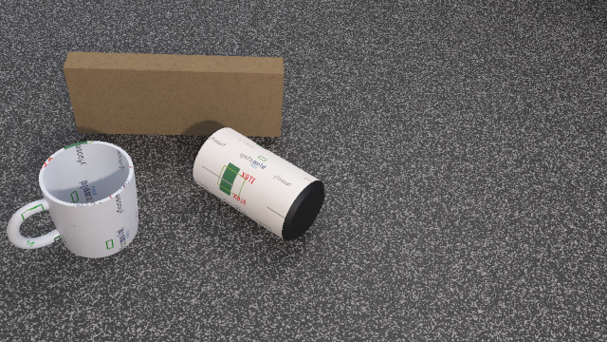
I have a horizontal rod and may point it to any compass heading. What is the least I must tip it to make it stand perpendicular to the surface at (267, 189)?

53°

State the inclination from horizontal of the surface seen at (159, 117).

90°

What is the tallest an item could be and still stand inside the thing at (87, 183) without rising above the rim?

3.0 in

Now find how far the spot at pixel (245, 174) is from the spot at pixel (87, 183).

6.2 in

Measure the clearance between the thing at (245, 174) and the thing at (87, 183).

2.3 in

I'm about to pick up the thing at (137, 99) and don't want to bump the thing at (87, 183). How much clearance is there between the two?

3.7 in

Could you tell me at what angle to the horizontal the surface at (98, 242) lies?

86°

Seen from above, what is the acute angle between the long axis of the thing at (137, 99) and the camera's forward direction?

84°

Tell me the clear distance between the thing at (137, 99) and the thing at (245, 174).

1.6 in

